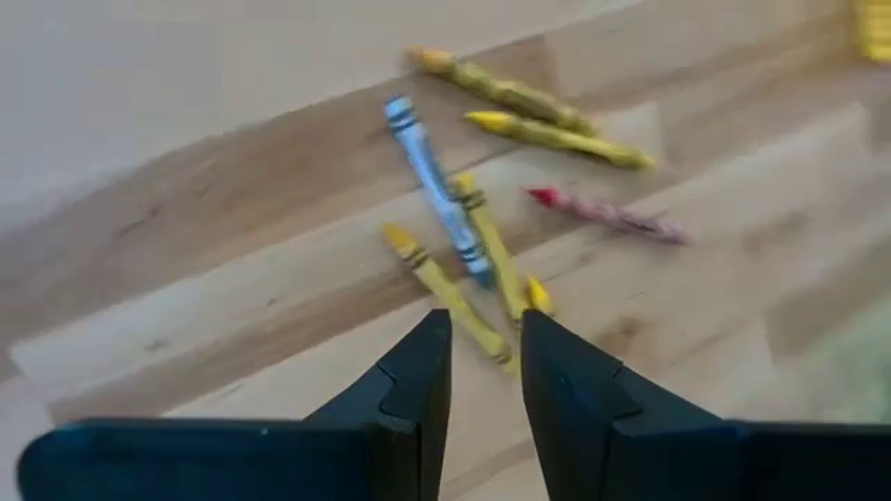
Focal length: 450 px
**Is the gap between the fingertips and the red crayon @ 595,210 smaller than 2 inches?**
No.

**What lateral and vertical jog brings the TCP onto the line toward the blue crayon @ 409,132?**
Left: 1.0 inches and up: 1.6 inches.

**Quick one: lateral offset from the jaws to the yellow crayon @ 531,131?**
Right: 1.0 inches.

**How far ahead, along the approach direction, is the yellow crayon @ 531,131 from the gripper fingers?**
4.0 inches.

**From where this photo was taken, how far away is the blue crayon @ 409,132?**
7.0 inches.

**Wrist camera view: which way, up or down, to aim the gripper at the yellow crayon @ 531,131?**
Up.

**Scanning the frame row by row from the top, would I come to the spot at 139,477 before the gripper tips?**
No.

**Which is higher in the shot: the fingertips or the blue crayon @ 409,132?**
The blue crayon @ 409,132.

